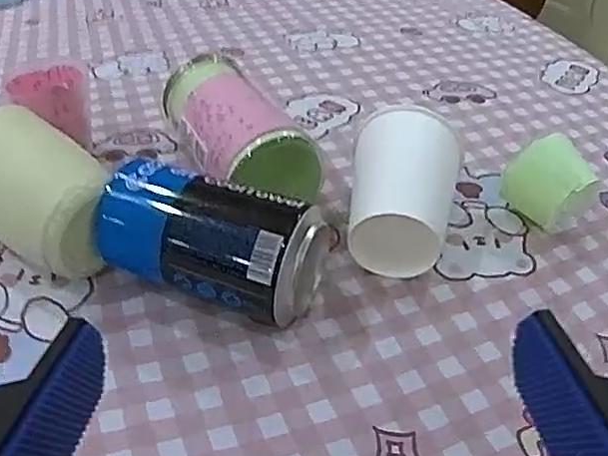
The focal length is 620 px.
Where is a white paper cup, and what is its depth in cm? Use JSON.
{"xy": [403, 192], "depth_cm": 33.8}
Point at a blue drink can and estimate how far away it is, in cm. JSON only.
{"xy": [217, 238], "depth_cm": 29.4}
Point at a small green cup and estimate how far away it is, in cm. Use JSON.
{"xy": [548, 182], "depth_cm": 37.0}
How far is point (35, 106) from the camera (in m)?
0.397
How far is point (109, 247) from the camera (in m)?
0.319
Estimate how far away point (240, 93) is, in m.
0.402
